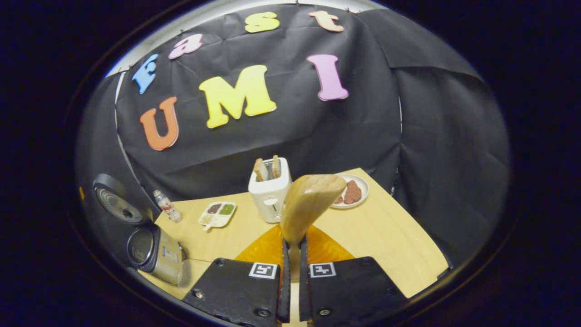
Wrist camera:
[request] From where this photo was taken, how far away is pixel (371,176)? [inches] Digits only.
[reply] 33.6
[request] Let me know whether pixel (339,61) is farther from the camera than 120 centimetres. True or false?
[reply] false
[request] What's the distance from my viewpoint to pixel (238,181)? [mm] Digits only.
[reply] 745
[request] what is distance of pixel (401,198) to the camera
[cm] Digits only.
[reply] 79.7
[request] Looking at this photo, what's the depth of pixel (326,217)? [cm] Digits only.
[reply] 43.1
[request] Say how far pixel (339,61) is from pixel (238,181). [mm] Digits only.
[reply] 929
